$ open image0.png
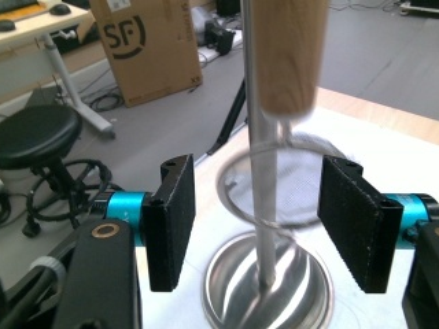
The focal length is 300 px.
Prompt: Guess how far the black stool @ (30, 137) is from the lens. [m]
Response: 0.96 m

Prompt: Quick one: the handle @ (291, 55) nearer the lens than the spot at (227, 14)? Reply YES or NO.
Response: YES

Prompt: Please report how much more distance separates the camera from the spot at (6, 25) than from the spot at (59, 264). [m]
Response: 1.10 m

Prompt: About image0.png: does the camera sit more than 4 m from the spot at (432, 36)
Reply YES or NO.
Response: NO

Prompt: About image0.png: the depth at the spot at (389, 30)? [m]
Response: 2.42 m

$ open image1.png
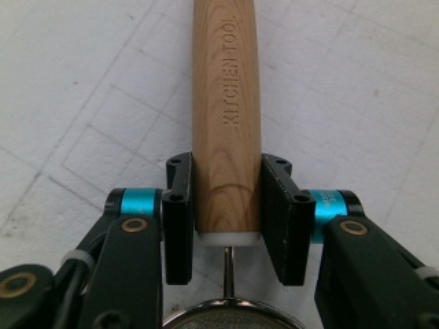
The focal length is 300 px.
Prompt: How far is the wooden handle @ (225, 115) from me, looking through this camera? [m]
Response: 0.09 m

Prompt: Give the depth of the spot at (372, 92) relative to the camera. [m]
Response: 0.13 m

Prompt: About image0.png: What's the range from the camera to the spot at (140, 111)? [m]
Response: 1.83 m

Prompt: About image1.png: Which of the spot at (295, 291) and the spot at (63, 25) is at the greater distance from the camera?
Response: the spot at (63, 25)

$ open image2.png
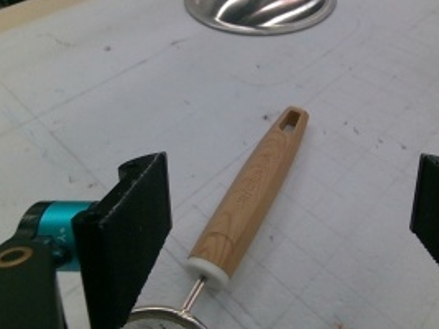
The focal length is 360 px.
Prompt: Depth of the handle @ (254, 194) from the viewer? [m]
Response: 0.18 m

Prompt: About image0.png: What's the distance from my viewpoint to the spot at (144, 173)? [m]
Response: 1.43 m

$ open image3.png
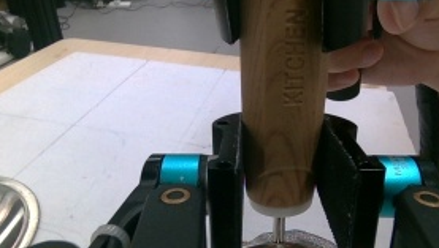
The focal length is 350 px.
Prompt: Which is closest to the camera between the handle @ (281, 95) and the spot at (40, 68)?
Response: the handle @ (281, 95)

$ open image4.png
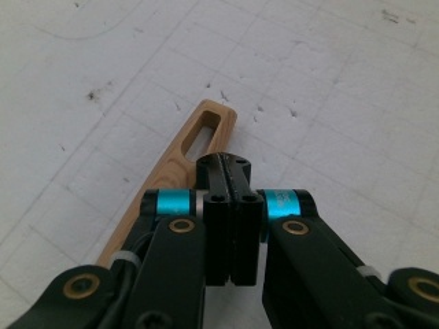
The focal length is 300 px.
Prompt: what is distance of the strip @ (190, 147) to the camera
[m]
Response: 0.11 m

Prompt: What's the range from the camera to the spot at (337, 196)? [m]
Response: 0.12 m

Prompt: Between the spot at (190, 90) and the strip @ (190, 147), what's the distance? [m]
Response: 0.03 m

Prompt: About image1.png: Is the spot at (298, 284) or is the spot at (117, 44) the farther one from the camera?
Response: the spot at (117, 44)

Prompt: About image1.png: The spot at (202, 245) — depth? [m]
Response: 0.11 m

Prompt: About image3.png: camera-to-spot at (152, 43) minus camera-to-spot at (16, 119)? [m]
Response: 2.07 m

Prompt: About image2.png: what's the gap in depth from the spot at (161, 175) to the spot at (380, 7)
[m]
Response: 0.22 m

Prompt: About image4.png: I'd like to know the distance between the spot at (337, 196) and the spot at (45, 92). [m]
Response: 0.13 m

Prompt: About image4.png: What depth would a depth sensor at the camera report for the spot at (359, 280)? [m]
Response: 0.06 m

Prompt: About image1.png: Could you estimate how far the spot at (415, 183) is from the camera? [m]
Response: 0.12 m

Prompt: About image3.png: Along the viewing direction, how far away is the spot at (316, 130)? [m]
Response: 0.09 m

